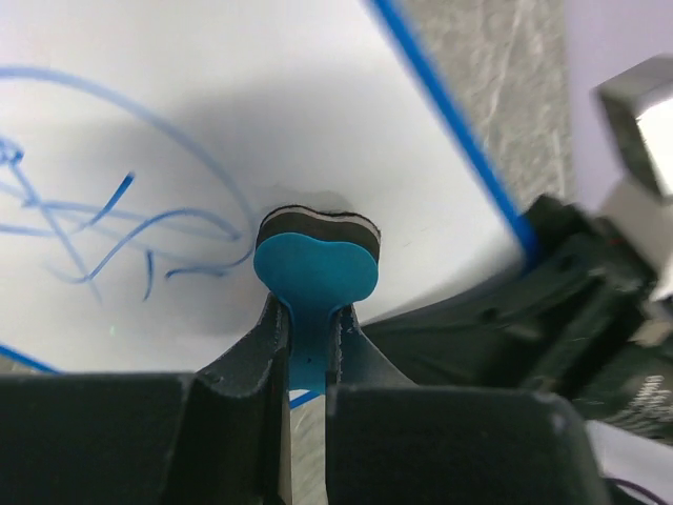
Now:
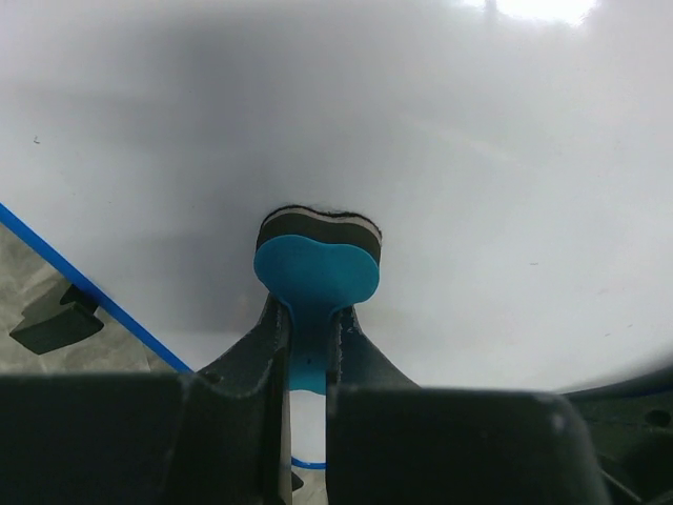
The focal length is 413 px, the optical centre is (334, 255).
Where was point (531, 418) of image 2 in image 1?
on the gripper
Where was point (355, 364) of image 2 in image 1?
on the gripper
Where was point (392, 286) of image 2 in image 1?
[155, 229]
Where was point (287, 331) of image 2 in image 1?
on the gripper
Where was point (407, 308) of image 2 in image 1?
[183, 252]
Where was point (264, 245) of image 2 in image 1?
on the gripper
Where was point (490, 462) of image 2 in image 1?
on the gripper
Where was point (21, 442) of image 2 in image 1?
on the gripper
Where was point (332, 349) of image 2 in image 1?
on the gripper
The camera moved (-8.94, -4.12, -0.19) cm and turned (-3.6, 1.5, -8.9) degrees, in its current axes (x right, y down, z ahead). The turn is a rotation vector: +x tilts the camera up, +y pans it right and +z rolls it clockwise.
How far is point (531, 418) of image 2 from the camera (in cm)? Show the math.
Match in image 1: it moves with the camera, so can't triangulate
Depth by eye ≈ 3.5 cm
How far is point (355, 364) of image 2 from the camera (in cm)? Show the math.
Match in image 1: it moves with the camera, so can't triangulate
Depth by eye ≈ 8.8 cm
